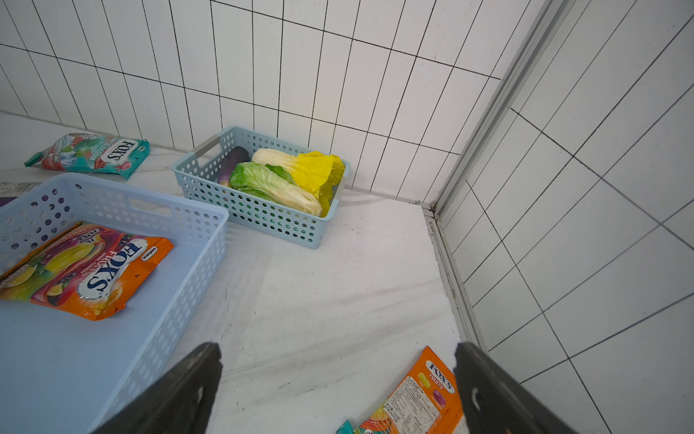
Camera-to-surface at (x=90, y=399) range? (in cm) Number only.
25.3
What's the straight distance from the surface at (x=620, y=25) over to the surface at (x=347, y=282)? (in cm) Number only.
49.6
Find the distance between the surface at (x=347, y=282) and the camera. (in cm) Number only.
43.0
